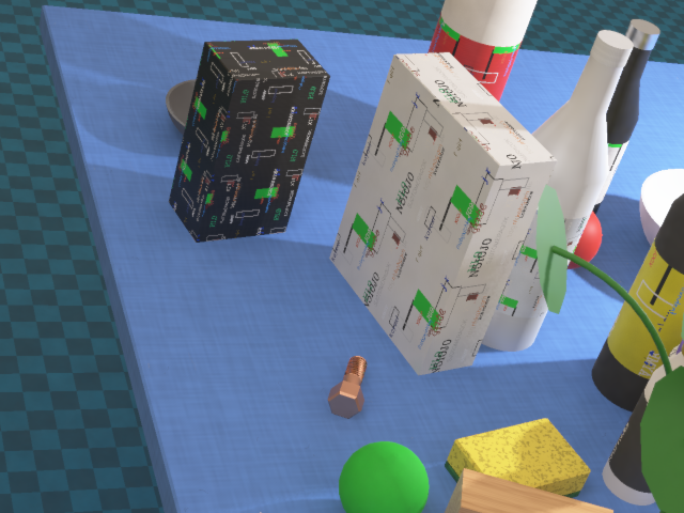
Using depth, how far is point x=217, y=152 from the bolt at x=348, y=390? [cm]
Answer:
Approximately 24.5 centimetres.
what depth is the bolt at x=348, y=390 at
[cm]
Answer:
Approximately 109.4 centimetres.
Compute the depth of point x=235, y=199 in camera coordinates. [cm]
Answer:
Approximately 123.0 centimetres.
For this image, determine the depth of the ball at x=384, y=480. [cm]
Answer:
Approximately 97.3 centimetres.
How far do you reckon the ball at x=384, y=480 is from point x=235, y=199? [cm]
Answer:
Approximately 35.5 centimetres.
